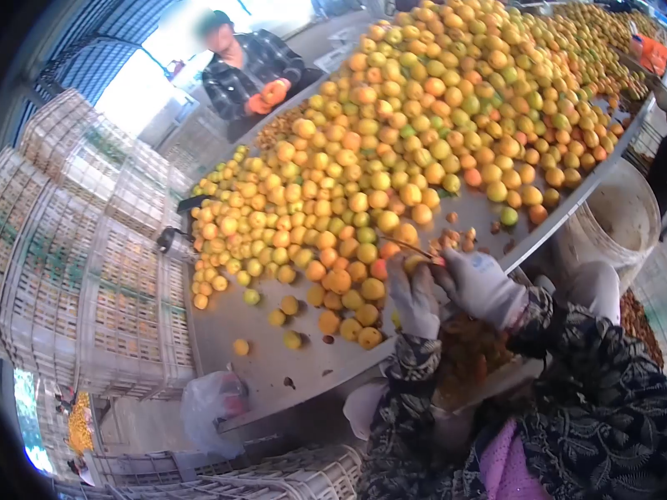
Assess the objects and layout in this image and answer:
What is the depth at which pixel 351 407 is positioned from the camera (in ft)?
1.240

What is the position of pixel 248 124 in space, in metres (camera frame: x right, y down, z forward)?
(-0.391, -0.558, 1.006)

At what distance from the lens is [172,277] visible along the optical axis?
30.79 inches

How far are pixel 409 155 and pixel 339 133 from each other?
0.603ft

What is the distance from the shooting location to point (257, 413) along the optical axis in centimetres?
47.2

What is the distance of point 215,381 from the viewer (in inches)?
21.04

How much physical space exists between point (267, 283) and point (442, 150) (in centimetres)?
55.7

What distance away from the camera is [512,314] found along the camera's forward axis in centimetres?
25.7

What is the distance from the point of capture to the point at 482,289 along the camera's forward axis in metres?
0.280

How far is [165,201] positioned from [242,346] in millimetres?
778

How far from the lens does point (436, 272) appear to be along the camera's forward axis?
322 millimetres

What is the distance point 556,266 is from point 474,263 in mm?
693

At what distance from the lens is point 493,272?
28.5 cm

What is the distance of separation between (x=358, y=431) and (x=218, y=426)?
1.320ft

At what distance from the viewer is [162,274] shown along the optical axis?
28.92 inches

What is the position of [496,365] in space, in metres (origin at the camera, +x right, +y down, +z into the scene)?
(0.446, 0.327, 0.552)

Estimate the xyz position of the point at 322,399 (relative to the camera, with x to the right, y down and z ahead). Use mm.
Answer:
(-41, 435, 655)

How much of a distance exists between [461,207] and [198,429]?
86.5cm
